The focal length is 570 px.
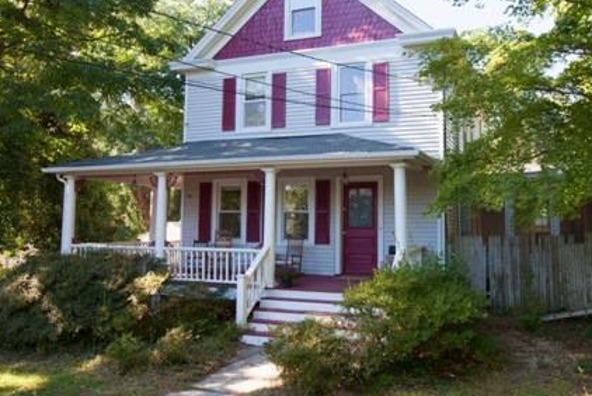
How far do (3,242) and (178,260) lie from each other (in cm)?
753

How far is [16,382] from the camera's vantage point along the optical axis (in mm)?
8555

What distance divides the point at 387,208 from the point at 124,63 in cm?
1074

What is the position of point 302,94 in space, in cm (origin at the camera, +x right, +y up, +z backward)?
(16, 251, -1383)

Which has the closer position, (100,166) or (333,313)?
(333,313)

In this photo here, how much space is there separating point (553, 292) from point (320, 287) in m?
4.44

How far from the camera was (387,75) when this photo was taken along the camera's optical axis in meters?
12.9

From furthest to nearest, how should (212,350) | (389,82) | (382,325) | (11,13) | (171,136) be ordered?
(171,136) > (11,13) > (389,82) > (212,350) > (382,325)

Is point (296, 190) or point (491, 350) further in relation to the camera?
point (296, 190)

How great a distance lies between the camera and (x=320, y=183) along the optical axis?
1342cm

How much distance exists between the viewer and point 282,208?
13.9 meters

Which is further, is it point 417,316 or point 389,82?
point 389,82

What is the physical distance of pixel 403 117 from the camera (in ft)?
41.6

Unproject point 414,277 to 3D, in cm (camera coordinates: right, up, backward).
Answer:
(165, -110, -791)

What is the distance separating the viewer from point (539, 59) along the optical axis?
7.58m

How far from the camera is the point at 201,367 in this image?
864 centimetres

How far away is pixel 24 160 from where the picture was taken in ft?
55.9

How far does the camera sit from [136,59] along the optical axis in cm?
2161

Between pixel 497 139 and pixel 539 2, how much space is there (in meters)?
2.07

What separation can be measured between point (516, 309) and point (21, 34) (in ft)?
46.4

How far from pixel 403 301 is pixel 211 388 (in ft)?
9.23

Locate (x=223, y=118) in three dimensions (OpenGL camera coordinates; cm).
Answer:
(-186, 206, -1482)

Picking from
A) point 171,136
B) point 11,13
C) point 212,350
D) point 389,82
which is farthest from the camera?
point 171,136
